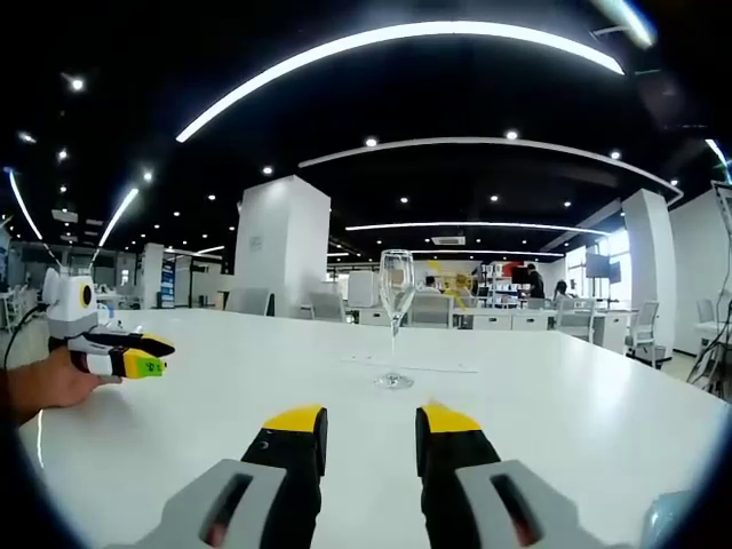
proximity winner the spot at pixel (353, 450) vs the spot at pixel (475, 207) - The spot at pixel (353, 450)
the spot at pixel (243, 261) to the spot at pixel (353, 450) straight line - 3.2 m
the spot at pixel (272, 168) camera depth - 2.7 m
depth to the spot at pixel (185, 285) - 5.9 m
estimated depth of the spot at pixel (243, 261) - 2.9 m
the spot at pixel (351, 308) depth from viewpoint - 2.7 m
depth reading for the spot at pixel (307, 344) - 0.7 m
